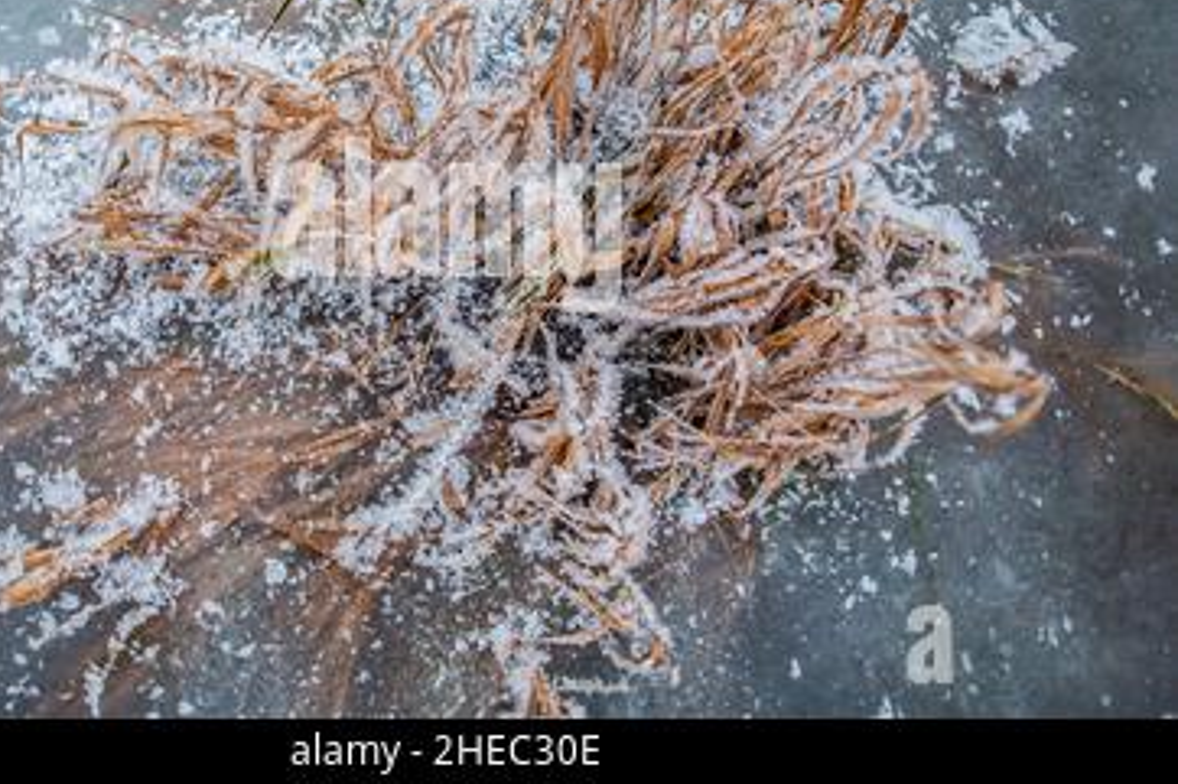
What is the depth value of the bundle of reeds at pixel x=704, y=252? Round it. 103cm
